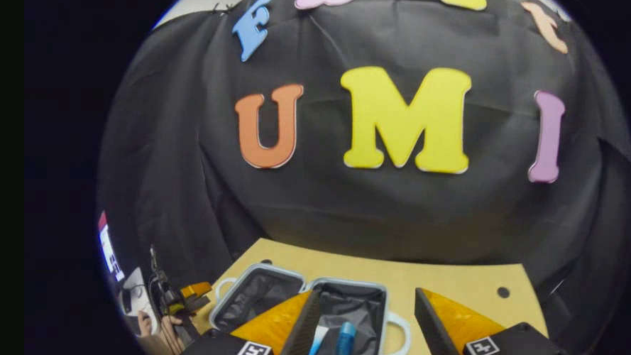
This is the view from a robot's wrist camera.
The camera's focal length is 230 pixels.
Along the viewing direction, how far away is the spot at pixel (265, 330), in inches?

Roughly 3.7 in.

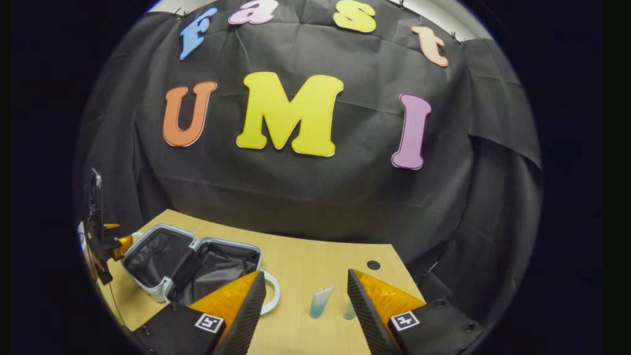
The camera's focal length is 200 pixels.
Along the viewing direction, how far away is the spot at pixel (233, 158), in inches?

Roughly 26.6 in.

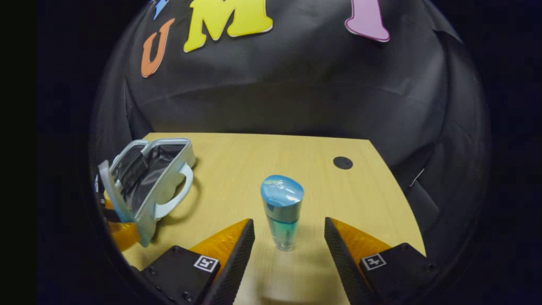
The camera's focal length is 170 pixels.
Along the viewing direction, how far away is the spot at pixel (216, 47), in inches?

Roughly 16.2 in.

